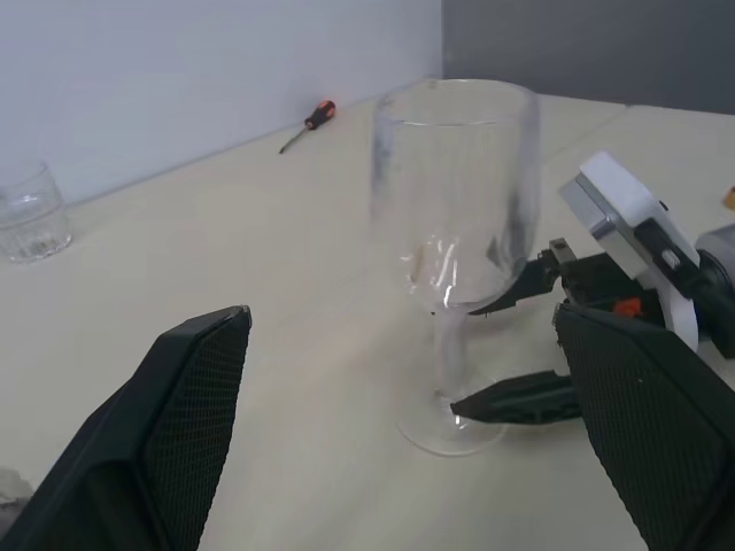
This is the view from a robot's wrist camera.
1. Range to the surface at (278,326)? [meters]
Its depth is about 0.335 m.
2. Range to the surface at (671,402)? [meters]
Its depth is about 0.065 m.
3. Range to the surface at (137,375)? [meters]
Its depth is about 0.068 m.
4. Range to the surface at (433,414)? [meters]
Its depth is about 0.259 m.
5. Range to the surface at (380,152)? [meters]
Its depth is about 0.176 m.
